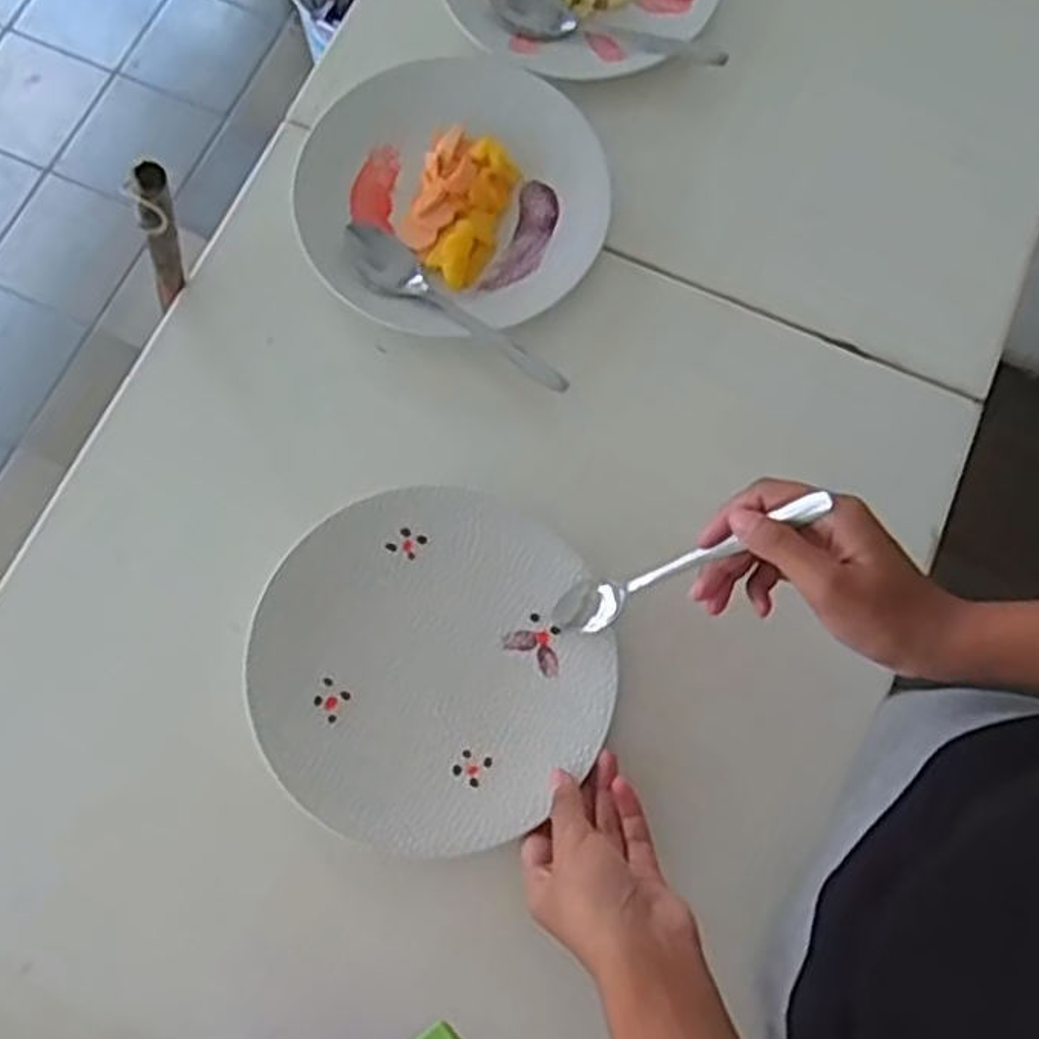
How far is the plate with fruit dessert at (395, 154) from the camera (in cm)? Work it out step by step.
Edge pixels: (291, 196), (611, 196)
Actual size ~ 21.1 cm
Size in the image = 611 - 291 = 320 px
Focal length ~ 980 px
Depth = focal length * actual size / size in the image = 980 * 21.1 / 320 = 64.6 cm
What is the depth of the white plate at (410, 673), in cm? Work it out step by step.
Edge pixels: (245, 673), (618, 673)
Actual size ~ 21.4 cm
Size in the image = 618 - 245 = 373 px
Depth = focal length * actual size / size in the image = 980 * 21.4 / 373 = 56.2 cm
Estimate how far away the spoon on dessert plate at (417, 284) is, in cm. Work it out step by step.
Edge pixels: (351, 222), (557, 393)
Actual size ~ 16.8 cm
Size in the image = sqrt((557 - 351)**2 + (393 - 222)**2) = 268 px
Depth = focal length * actual size / size in the image = 980 * 16.8 / 268 = 61.4 cm
